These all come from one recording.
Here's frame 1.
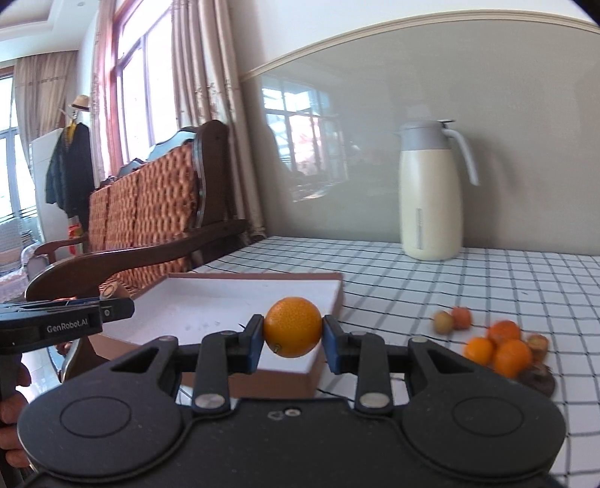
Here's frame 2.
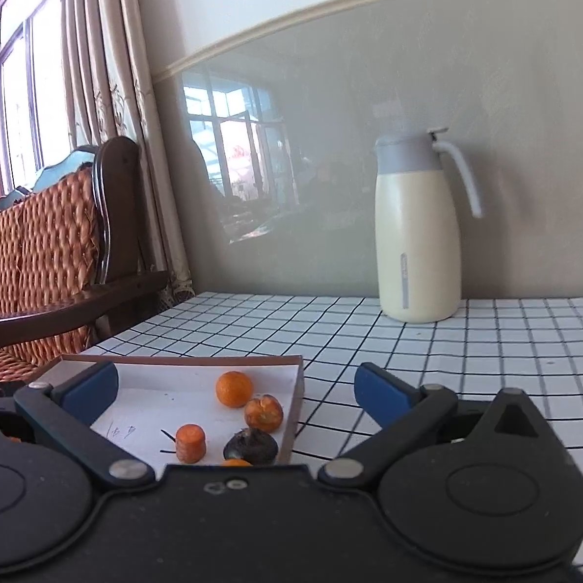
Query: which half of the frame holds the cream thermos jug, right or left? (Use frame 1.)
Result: Right.
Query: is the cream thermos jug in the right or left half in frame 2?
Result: Right.
